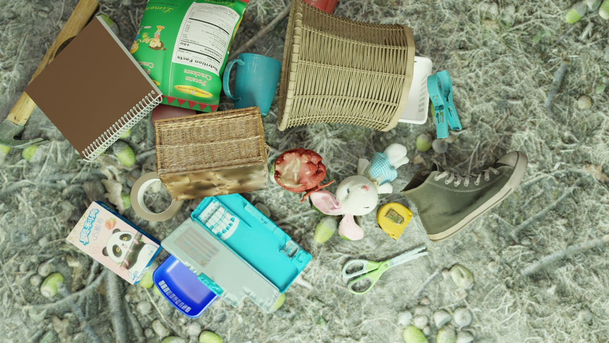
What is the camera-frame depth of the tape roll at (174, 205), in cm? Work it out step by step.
Opposite edges: (136, 179), (172, 218)
Real size across the line of sight ≈ 9.8 cm
Size in the image = √((172 − 136)² + (218 − 179)²) = 53 px
Focal length ≈ 440 px
Depth = focal length × real size / size in the image = 440 × 9.8 / 53 = 81.4 cm
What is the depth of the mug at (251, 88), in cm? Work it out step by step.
Opposite edges: (256, 53), (241, 108)
Real size across the line of sight ≈ 10.6 cm
Size in the image = √((256 − 241)² + (108 − 53)²) = 57 px
Depth = focal length × real size / size in the image = 440 × 10.6 / 57 = 81.8 cm
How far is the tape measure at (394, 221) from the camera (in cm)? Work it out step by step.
Opposite edges: (401, 204), (383, 231)
Real size across the line of sight ≈ 6.2 cm
Size in the image = √((401 − 383)² + (231 − 204)²) = 32 px
Depth = focal length × real size / size in the image = 440 × 6.2 / 32 = 85.2 cm
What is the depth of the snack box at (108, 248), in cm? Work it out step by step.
Opposite edges: (80, 218), (150, 265)
Real size across the line of sight ≈ 15.8 cm
Size in the image = √((150 − 80)² + (265 − 218)²) = 84 px
Depth = focal length × real size / size in the image = 440 × 15.8 / 84 = 82.8 cm
